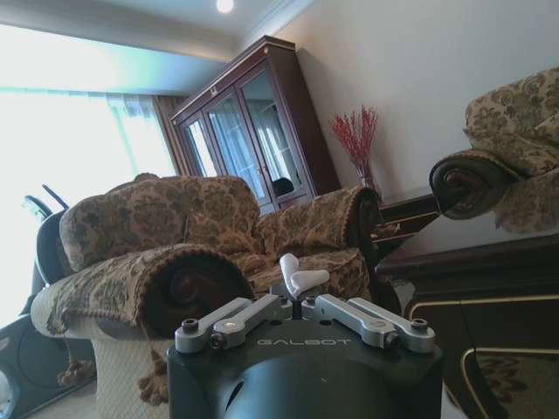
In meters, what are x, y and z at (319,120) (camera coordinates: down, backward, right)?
(-0.832, -3.088, 0.396)

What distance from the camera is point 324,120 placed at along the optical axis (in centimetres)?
305.2

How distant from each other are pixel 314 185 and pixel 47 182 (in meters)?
2.225

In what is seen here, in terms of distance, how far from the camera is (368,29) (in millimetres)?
2660

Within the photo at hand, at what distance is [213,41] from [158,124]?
1.085 metres

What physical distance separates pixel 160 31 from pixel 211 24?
1.655 ft

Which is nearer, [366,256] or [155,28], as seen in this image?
[366,256]

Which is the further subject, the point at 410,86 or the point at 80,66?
the point at 80,66

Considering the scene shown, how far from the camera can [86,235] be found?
123.6cm

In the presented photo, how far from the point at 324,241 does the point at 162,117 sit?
3060mm

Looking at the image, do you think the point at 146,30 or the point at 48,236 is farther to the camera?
the point at 146,30

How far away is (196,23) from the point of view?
309.2 cm

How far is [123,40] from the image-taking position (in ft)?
8.804

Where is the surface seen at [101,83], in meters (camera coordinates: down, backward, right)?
(-1.215, -3.200, -1.636)

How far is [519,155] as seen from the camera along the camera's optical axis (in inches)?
61.83

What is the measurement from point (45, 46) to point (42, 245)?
187.7 centimetres

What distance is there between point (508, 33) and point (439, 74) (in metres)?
0.435

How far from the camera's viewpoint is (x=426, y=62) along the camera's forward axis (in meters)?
2.444

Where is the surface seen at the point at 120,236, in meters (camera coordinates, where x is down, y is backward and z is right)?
(0.092, -1.303, -0.593)

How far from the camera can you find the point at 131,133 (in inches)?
140.96

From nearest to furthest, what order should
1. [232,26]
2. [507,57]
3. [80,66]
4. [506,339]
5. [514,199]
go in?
[506,339]
[514,199]
[507,57]
[80,66]
[232,26]

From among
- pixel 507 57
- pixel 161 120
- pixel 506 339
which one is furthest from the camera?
pixel 161 120

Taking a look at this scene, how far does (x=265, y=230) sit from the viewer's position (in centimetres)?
174.8
